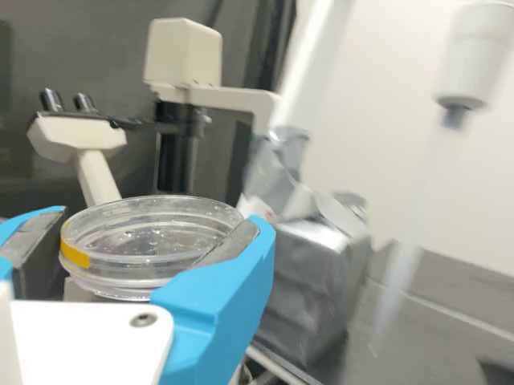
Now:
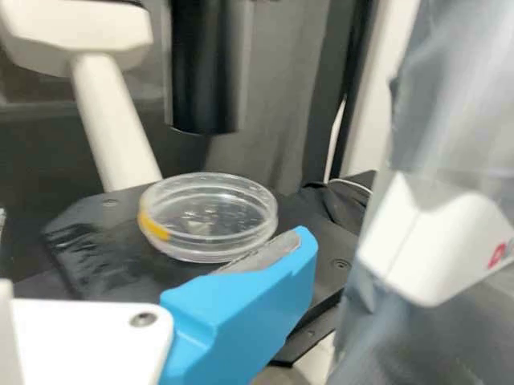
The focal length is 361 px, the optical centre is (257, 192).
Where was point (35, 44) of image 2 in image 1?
[59, 145]
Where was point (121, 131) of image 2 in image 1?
[110, 196]
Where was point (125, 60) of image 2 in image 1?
[108, 154]
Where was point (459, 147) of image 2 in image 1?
[252, 189]
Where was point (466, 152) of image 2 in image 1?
[253, 190]
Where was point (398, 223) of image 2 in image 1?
[242, 207]
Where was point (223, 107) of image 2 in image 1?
[183, 182]
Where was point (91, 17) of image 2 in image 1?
[92, 129]
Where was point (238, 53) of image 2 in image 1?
[190, 159]
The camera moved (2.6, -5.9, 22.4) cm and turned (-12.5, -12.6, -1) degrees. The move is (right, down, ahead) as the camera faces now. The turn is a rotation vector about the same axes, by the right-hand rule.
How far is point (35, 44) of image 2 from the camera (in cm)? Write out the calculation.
Match in image 1: (59, 145)
Lens distortion: small
With the camera's turn undone = (59, 145) rotated by (12.5, 12.6, 1) degrees = (147, 66)
Parallax in x = 147 - 35 = 112 px
Pixels from centre = 147 - 257 = -110 px
Depth = (focal length * move right - pixels from centre * move ahead) / parallax = (361 * 2.6 - (-110) * 22.4) / 112 = (938.6 - (-2464)) / 112 = 3402.6 / 112 = 30.4 cm
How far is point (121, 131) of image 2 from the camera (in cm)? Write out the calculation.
Match in image 1: (110, 196)
Lens distortion: small
With the camera's turn undone = (110, 196) rotated by (12.5, 12.6, 1) degrees = (195, 116)
Parallax in x = 195 - 121 = 74 px
Pixels from centre = 195 - 257 = -62 px
Depth = (focal length * move right - pixels from centre * move ahead) / parallax = (361 * 2.6 - (-62) * 22.4) / 74 = (938.6 - (-1388.8)) / 74 = 2327.4 / 74 = 31.5 cm
